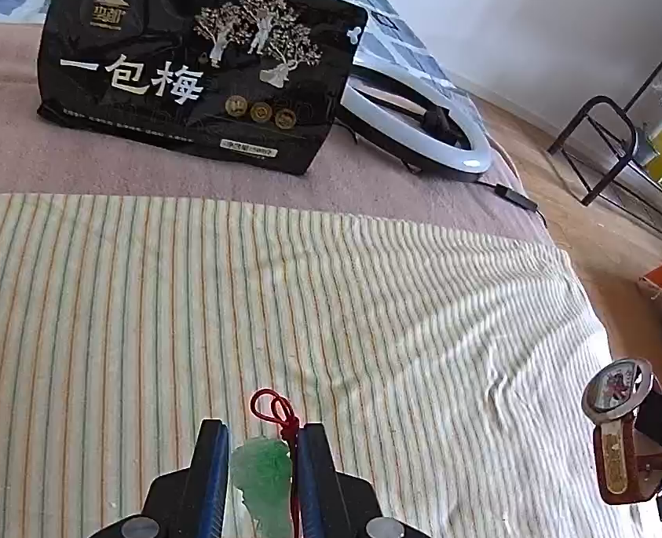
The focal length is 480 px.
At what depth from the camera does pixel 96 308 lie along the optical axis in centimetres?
24.8

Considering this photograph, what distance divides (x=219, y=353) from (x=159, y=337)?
0.04m

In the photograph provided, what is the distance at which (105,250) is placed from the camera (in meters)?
0.28

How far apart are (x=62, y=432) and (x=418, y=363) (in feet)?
0.76

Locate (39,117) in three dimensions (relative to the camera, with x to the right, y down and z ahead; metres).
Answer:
(-0.226, -0.128, 0.324)

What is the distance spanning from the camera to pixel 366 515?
0.08 m

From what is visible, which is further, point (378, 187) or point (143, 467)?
point (378, 187)

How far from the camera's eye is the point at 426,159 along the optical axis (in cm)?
48.8

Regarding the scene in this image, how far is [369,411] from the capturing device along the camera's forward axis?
287 mm

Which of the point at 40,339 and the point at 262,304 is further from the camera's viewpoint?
the point at 262,304

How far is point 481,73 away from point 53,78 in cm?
188.1

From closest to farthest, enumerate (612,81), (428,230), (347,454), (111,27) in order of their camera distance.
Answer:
(347,454) → (111,27) → (428,230) → (612,81)

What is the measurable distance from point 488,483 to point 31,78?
495mm

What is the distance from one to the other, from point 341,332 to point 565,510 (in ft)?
0.76

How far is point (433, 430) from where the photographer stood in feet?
0.99

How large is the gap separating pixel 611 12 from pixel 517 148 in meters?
0.83

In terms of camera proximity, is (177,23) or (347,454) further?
(177,23)

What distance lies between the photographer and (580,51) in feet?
5.79

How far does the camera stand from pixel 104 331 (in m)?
0.24

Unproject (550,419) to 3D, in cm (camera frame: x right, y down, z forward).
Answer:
(18.9, 12.1, 36.6)

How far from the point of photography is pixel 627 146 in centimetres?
165.5

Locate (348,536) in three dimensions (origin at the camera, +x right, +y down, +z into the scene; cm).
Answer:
(0.4, 4.4, 7.2)

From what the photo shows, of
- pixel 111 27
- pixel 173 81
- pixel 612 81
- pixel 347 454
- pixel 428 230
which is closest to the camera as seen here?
pixel 347 454
